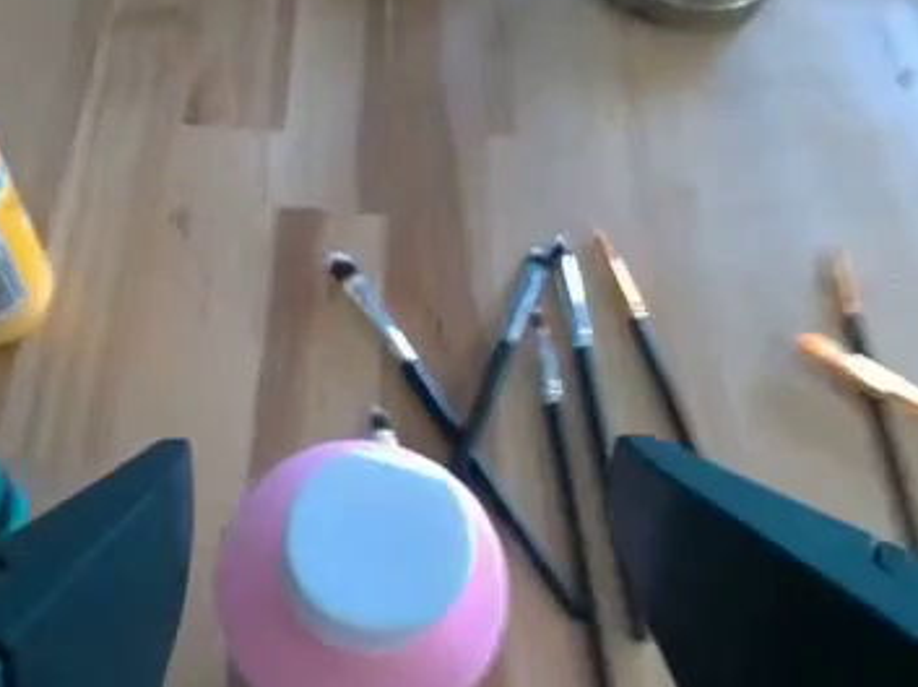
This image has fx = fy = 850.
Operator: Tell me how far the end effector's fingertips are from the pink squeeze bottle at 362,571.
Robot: 0.019 m
